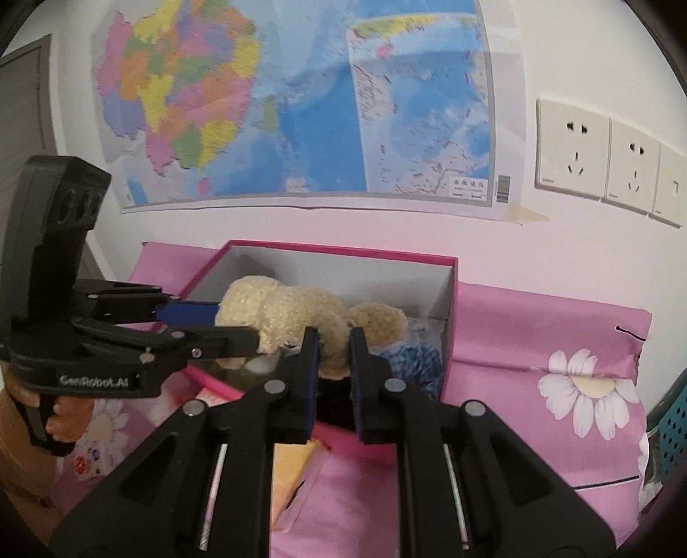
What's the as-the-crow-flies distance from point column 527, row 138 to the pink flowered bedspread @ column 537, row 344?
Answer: It's about 232 millimetres.
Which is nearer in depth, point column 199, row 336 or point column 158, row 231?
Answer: The nearer one is point column 199, row 336.
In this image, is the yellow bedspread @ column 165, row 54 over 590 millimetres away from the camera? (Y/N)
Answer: I don't see any yellow bedspread in this image.
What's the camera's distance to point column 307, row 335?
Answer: Estimated at 113 millimetres.
